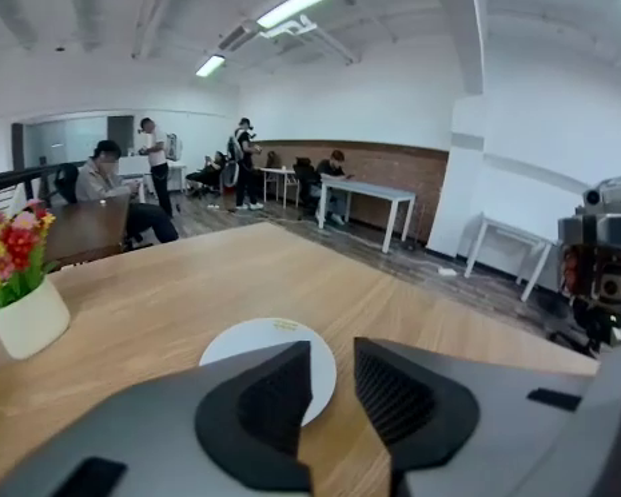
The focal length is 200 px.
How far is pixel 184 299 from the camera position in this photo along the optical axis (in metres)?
0.316

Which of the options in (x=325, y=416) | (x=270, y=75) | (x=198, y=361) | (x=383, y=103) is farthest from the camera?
(x=270, y=75)

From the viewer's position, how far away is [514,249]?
183.9 centimetres

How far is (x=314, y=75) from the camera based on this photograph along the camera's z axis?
10.023 feet

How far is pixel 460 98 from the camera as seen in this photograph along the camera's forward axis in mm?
1625

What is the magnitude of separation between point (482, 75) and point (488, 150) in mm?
917

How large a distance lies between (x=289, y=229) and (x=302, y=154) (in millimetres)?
1886

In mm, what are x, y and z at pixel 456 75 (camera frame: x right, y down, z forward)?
(1828, -2227, 1674)

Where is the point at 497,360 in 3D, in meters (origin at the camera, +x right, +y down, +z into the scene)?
(0.283, 0.179, 0.215)

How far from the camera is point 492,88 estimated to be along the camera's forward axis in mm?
1401

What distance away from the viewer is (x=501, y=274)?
2.024m

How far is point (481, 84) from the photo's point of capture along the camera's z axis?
126.3 centimetres

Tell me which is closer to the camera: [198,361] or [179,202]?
[198,361]

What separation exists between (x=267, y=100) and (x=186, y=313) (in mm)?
5240

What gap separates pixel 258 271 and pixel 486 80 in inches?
122.77

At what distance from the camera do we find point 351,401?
0.190 m

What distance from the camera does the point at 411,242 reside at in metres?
2.826

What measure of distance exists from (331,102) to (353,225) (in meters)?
2.228

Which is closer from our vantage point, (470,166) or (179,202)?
(470,166)

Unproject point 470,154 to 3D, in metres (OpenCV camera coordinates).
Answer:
(1.933, -1.141, 1.862)

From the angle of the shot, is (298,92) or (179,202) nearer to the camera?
(298,92)

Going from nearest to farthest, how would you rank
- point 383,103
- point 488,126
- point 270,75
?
point 488,126 < point 383,103 < point 270,75

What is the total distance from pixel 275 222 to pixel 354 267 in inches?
112.36
